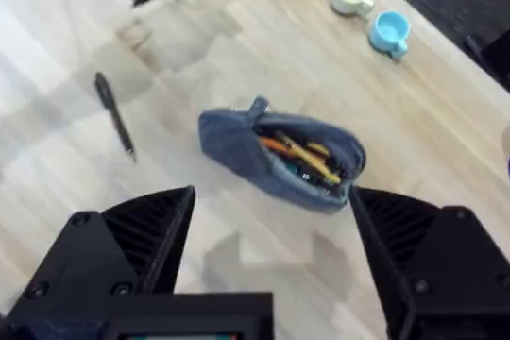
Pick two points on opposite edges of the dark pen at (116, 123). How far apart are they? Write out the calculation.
Actual size ≈ 13.0 cm
Endpoints: (97, 73), (129, 154)
Size in pixels = √((129 - 97)² + (154 - 73)²) = 87 px
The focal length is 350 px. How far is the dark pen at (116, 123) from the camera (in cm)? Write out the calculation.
Distance from the camera = focal length · actual size / size in pixels = 350 · 13.0 / 87 = 52.3 cm
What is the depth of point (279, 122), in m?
0.443
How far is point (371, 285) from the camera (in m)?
0.491
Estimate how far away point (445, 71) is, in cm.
57.9
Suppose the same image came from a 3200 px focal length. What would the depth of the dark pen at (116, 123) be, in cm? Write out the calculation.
Distance from the camera = focal length · actual size / size in pixels = 3200 · 13.0 / 87 = 478.2 cm
